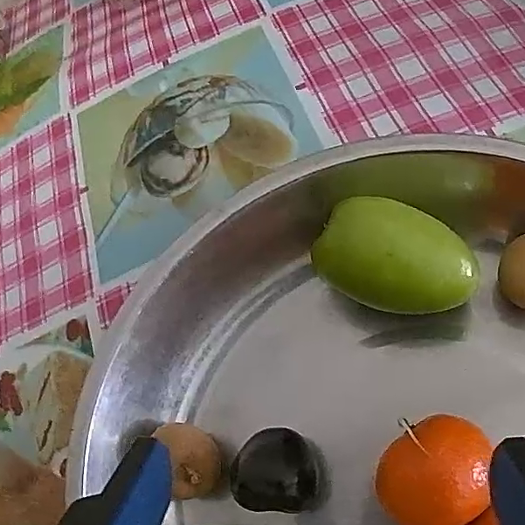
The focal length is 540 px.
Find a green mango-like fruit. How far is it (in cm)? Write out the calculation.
Position in the image: (380, 252)
Edge pixels: (327, 225), (470, 296)
Apparent size = √((470 - 327)² + (296 - 225)²) = 160 px
True size ≈ 5.2 cm
Depth = focal length · true size / apparent size = 540 · 5.2 / 160 = 17.6 cm
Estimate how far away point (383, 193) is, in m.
0.18
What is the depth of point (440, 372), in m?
0.18
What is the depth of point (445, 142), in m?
0.17
